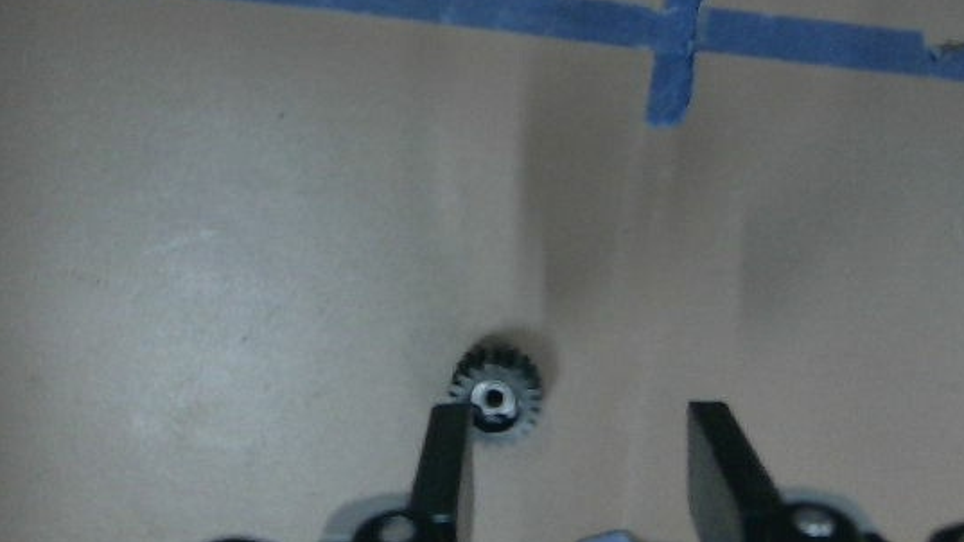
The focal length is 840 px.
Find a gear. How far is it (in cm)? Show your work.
Position in the image: (496, 379)
Edge pixels: (469, 350), (530, 430)
Apparent size = √((530 - 469)² + (430 - 350)²) = 101 px
True size ≈ 2.4 cm
Depth = focal length · true size / apparent size = 840 · 2.4 / 101 = 20.0 cm
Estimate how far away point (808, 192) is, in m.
0.194
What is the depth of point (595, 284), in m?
0.197
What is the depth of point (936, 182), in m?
0.194
